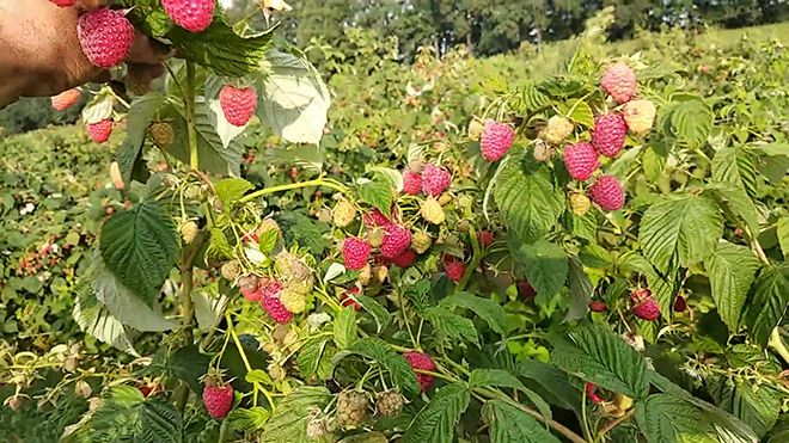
**Say whether the spot at (30,28) is located less than 38 centimetres from the camera that shot this.**
nope

**Depth of the spot at (85,32) from the viewer, in centimeters? Roughly is fine. Say it as you would aloud.**
fifty-nine centimetres

**is the ripe red raspberry at (105,37) closer than 100 centimetres to the camera**
yep

